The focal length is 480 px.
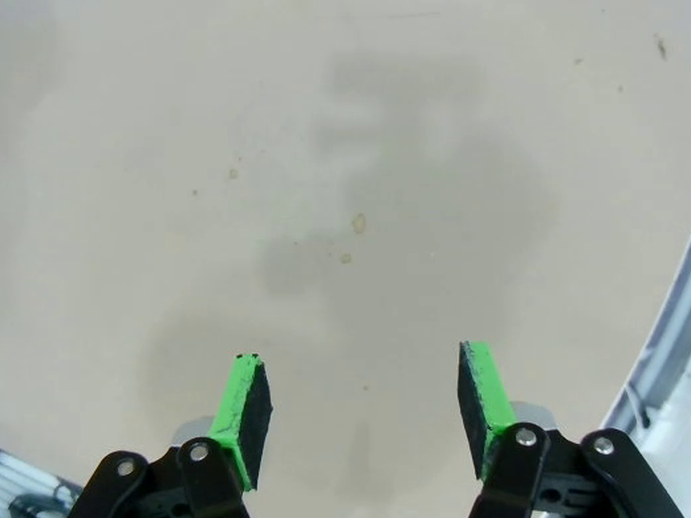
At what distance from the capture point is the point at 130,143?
0.27 metres

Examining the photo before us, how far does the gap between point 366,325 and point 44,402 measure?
26.2 centimetres

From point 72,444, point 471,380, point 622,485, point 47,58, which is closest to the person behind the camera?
point 622,485

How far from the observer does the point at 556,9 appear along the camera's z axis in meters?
0.24

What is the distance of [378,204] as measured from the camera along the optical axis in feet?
0.91

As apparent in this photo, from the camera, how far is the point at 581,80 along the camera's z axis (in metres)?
0.26

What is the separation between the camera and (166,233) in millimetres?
281

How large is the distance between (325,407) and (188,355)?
99 mm

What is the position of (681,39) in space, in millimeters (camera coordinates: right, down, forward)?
(227, -150, 244)

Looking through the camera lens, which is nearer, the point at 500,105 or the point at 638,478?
the point at 638,478

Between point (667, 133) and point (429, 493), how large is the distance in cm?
32.0

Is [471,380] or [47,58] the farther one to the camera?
[47,58]

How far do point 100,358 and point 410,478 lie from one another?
24.6 cm

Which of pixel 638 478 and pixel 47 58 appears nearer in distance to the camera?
pixel 638 478

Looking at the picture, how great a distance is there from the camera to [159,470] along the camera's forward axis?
0.317 ft

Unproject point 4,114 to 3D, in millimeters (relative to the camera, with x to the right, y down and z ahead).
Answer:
(-229, -97, 255)

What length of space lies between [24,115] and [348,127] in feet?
0.70

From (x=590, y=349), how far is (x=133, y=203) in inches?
12.78

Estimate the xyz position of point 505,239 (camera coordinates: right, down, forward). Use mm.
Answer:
(99, -12, 285)

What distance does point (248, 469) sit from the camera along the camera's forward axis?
10.6cm

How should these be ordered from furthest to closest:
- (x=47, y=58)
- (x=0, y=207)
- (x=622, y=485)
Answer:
(x=0, y=207) > (x=47, y=58) > (x=622, y=485)

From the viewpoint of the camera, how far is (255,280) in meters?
0.29

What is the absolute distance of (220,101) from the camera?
259 millimetres
